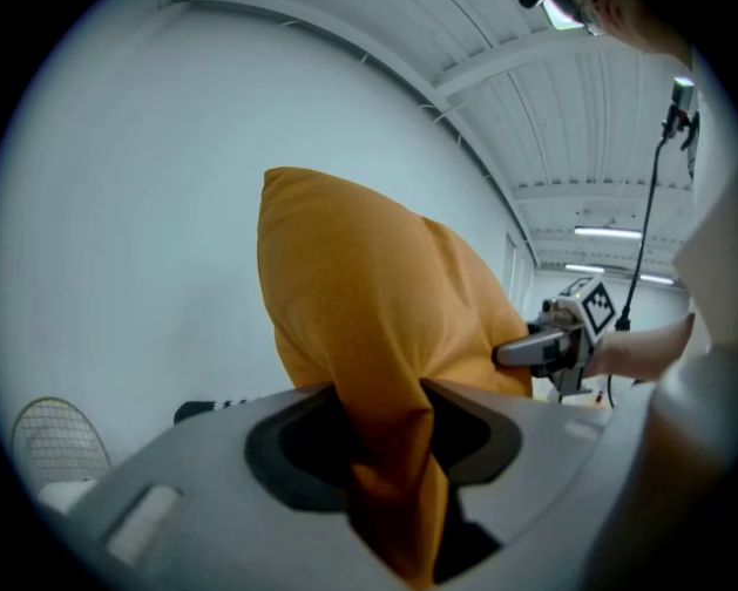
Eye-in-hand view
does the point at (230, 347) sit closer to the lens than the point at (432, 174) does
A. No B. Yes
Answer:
B.
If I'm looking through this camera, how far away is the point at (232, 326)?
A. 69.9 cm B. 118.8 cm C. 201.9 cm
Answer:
A.
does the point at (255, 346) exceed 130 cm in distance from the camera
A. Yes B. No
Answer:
B.
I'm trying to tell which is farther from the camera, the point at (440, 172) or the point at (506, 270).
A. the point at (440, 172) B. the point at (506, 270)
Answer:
B.
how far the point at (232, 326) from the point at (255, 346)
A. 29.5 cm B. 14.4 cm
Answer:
B.
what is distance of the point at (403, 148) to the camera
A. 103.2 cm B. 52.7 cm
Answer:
A.
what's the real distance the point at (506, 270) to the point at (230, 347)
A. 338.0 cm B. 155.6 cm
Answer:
A.
